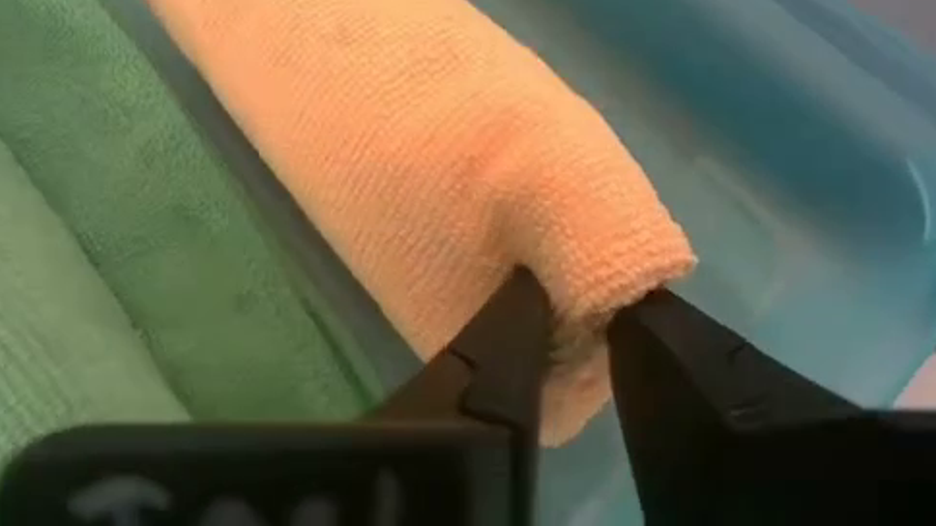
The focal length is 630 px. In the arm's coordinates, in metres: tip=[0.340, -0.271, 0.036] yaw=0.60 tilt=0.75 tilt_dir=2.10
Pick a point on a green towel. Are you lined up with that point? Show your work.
Green towel: pixel (4, 275)
Spot straight below the gripper: (570, 286)
Error right in the picture ~ -0.099 m
Error up in the picture ~ 0.001 m
Picture right, in the arm's axes = (cos(yaw), sin(yaw)) = (cos(0.60), sin(0.60)) = (0.825, 0.565)
Picture up, in the arm's axes = (-sin(yaw), cos(yaw)) = (-0.565, 0.825)
Move = error right * picture right + error up * picture up = -0.099 * (0.825, 0.565) + 0.001 * (-0.565, 0.825) = (-0.082, -0.055) m
New position = tip + move = (0.340, -0.271) + (-0.082, -0.055) = (0.258, -0.326) m
Length of the move = sqrt((-0.082)**2 + (-0.055)**2) = 0.099 m
Lined up (within 0.02 m)? 0.099 >= 0.02, so no
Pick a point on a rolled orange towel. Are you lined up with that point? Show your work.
Rolled orange towel: pixel (389, 120)
Spot straight below the gripper: (570, 286)
Error right in the picture ~ -0.033 m
Error up in the picture ~ 0.033 m
Picture right, in the arm's axes = (cos(yaw), sin(yaw)) = (cos(0.60), sin(0.60)) = (0.825, 0.565)
Picture up, in the arm's axes = (-sin(yaw), cos(yaw)) = (-0.565, 0.825)
Move = error right * picture right + error up * picture up = -0.033 * (0.825, 0.565) + 0.033 * (-0.565, 0.825) = (-0.046, 0.009) m
New position = tip + move = (0.340, -0.271) + (-0.046, 0.009) = (0.294, -0.262) m
Length of the move = sqrt((-0.046)**2 + 0.009**2) = 0.047 m
Lined up (within 0.02 m)? 0.047 >= 0.02, so no
